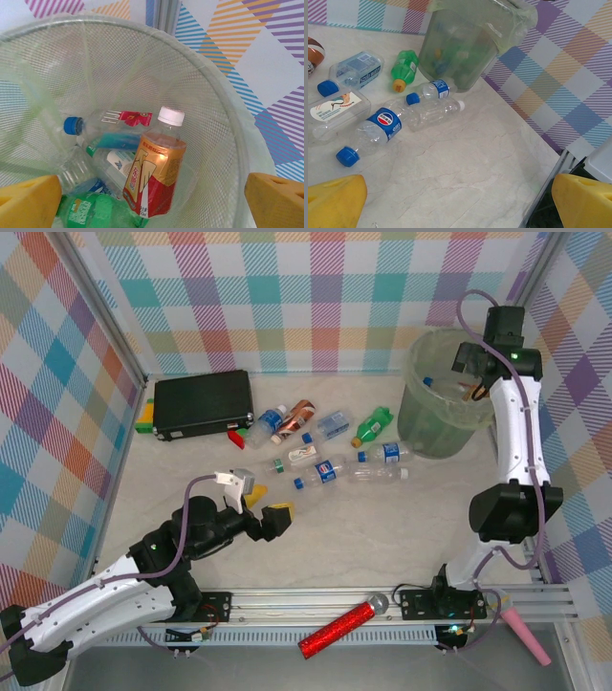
Distance of the Pepsi bottle located at (374, 131) from the lens?

approx. 0.315 m

Determine the lateral and vertical displacement of the end effector required to align it with the bin located at (460, 47) in the tool frame.

right 0.008 m and up 0.016 m

Which way is the Pepsi bottle located at (374, 131), left or right of the gripper jaws?

left

How much more must the gripper move forward for its fingers to be level with the bin located at (460, 47)?

approx. 0.449 m

